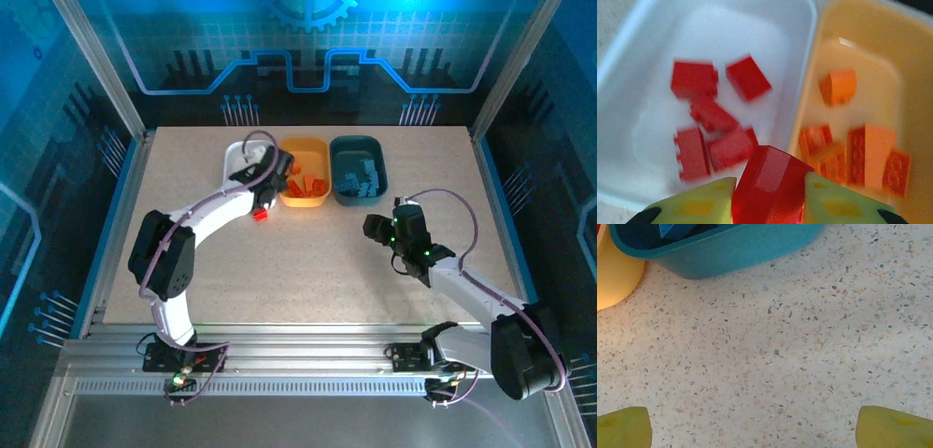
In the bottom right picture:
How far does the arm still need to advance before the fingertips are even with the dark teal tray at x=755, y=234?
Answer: 11.9 cm
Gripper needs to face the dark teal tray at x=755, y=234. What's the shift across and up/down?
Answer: 0.2 cm right, 2.9 cm up
